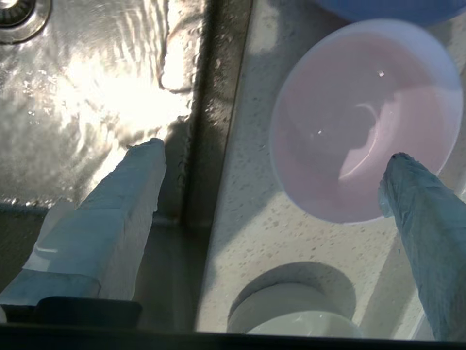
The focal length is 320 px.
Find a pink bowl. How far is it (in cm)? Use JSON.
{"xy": [361, 122], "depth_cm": 22.5}
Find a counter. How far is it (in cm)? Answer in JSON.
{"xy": [245, 229], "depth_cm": 24.4}
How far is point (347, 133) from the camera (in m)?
0.227
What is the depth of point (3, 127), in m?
0.391
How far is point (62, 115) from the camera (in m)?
0.396
